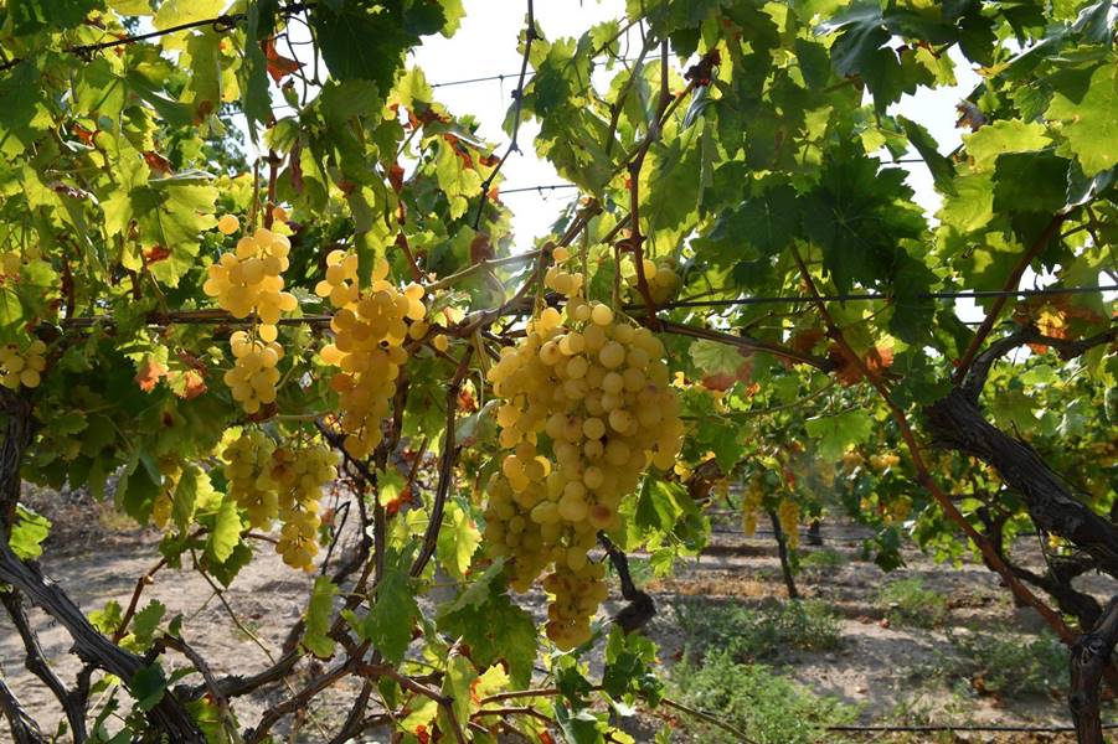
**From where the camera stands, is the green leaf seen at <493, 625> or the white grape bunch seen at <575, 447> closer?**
Looks like the white grape bunch.

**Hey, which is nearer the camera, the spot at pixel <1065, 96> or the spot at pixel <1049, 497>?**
The spot at pixel <1065, 96> is the nearer one.

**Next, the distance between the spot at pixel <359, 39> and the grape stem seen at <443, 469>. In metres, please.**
0.42 meters or so.

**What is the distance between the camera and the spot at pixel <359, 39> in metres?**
It's roughly 1.23 meters from the lens.

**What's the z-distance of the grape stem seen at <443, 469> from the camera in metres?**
I'd say 1.31 meters.

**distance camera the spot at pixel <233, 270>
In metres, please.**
I'd say 1.30 meters.

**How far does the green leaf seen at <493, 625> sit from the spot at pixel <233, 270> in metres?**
It's about 0.43 meters.

